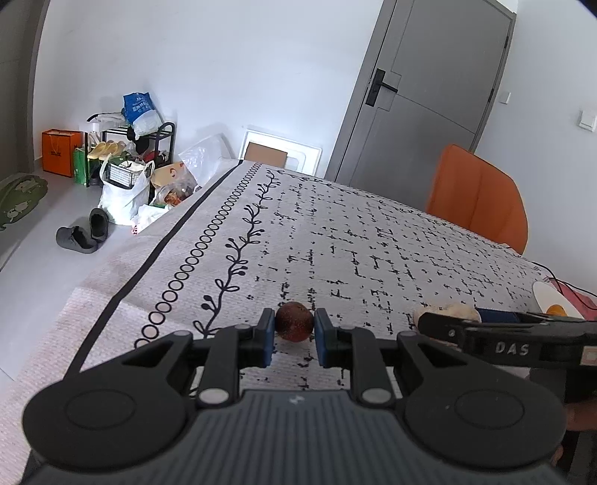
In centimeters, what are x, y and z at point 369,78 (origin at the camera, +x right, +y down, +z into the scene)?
(40.8, -95.6, 130.1)

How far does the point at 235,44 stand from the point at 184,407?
67.65 inches

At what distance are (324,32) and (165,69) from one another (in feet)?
3.197

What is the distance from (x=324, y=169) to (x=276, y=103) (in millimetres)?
488

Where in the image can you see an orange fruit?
(556, 309)

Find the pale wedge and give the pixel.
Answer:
[447, 311]

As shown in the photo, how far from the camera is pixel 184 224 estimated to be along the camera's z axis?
24.2 centimetres

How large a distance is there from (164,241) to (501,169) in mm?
1637

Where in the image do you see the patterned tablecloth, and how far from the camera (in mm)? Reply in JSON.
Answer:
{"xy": [335, 238], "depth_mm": 295}

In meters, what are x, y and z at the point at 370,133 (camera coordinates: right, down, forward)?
(0.430, -0.676, 1.475)

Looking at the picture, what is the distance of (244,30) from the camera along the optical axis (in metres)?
1.188

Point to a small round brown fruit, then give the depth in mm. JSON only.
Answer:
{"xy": [294, 325], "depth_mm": 136}

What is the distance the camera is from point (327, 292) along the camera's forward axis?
21.5 centimetres

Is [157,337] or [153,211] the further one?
[153,211]

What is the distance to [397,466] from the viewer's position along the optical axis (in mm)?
37

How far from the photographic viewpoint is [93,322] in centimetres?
13.0

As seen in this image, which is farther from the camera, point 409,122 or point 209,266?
point 409,122

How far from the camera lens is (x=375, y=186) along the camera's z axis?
1.645 metres

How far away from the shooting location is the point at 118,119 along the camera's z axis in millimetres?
1329

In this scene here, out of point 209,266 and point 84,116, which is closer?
point 209,266

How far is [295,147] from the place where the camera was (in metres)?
1.541
